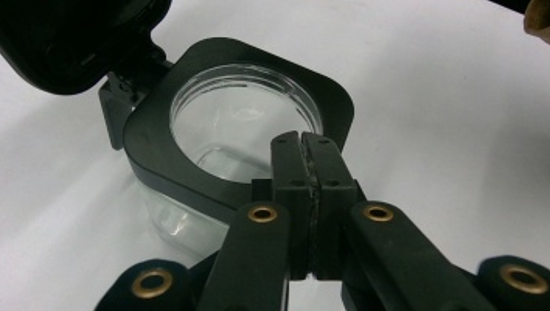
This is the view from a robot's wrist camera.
I'd like to know the distance between the black square plastic collar at (156, 136) and the white counter at (449, 97).
(A) 15.8cm (B) 9.8cm (C) 40.8cm (D) 25.4cm
Answer:
D
Is the gap between the camera and the white counter at (449, 97) smaller than 20cm?
(A) No (B) Yes
Answer:
A
In this image, is the black square plastic collar at (156, 136) over 7.2cm away from the camera?
(A) Yes (B) No
Answer:
A
Relative to the camera, is the black rounded plastic lid at (55, 27) nearer than the point at (0, 143)?
(A) Yes (B) No
Answer:
A
